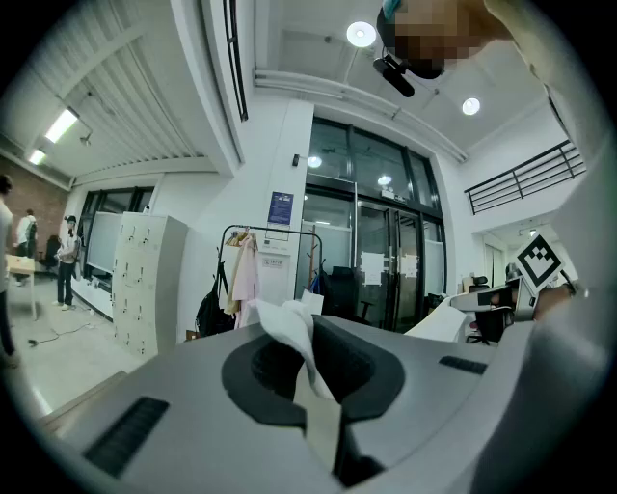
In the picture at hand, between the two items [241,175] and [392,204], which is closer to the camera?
[241,175]

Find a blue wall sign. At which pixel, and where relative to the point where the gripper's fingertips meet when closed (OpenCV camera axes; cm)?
[280,208], offset (-36.6, -54.1, 181.0)

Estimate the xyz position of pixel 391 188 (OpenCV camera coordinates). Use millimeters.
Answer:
(1745, -1155, 2637)

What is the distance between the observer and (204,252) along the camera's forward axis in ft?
5.513

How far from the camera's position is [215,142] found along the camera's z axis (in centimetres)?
122.8

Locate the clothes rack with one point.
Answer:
(272,231)

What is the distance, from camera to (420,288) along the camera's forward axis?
2464 mm

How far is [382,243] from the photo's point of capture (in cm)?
252.9

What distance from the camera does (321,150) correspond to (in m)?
2.761

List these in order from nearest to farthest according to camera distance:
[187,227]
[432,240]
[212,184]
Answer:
1. [187,227]
2. [212,184]
3. [432,240]

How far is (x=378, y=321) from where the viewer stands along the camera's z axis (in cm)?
227.5

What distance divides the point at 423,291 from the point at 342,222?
2200 mm

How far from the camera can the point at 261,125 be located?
2.109 meters

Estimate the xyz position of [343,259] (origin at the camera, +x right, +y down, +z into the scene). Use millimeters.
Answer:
(613, 234, 2365)

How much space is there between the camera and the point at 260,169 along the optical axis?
197.5cm

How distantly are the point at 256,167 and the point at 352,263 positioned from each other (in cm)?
211.0

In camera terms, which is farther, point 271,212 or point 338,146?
point 338,146

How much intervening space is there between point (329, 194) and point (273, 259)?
5.019ft

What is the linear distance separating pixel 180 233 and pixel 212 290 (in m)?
0.944
